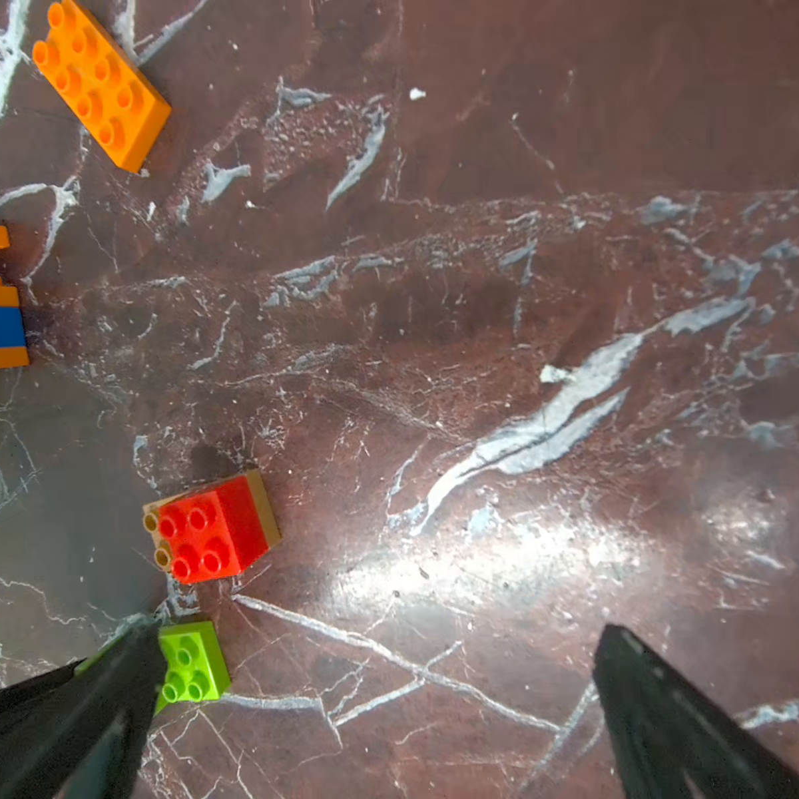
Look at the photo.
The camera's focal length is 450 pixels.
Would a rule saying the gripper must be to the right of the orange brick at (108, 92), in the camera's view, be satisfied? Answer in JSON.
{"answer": "yes"}
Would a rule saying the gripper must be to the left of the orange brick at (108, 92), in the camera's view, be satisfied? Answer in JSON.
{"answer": "no"}
